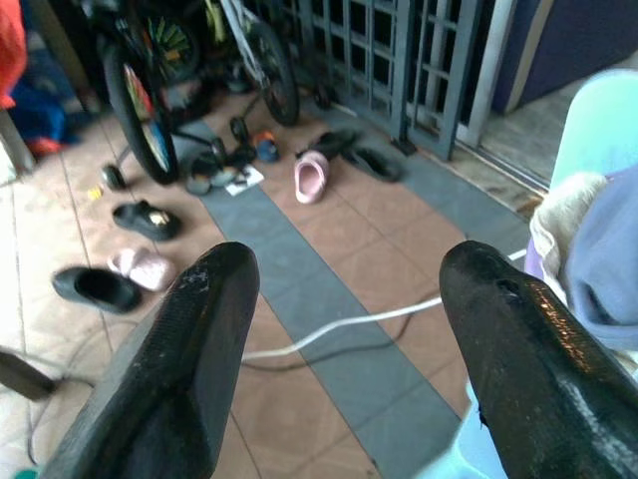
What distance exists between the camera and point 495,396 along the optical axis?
0.245 ft

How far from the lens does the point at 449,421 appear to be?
780 mm

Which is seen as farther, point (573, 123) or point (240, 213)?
point (240, 213)

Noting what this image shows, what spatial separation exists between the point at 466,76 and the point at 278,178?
24.23 inches

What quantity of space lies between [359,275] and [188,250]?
0.480 m

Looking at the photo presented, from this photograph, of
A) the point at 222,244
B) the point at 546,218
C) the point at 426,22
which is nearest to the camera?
the point at 222,244

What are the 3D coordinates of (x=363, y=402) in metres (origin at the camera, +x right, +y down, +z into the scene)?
(0.087, 0.333, 0.822)

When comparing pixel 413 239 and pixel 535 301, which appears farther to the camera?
pixel 413 239

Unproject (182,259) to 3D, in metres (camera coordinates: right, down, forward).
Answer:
(-0.377, 0.055, 1.100)

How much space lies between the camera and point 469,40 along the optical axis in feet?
3.270

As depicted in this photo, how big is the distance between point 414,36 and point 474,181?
0.453 metres

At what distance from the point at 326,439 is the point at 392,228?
0.560m

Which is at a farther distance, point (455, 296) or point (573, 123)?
point (573, 123)

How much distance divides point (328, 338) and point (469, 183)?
63.7 centimetres

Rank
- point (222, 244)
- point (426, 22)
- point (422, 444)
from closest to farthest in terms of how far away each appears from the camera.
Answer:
point (222, 244) → point (422, 444) → point (426, 22)

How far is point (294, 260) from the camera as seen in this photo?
1.062m

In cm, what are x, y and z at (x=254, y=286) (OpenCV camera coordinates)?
(-1.7, 1.2, 10.2)

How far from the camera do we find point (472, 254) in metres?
0.091

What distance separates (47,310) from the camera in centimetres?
103.2

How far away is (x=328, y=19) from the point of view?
1398 mm

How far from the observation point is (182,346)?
0.198ft

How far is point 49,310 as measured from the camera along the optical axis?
1031mm

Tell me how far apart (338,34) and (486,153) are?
2.135ft
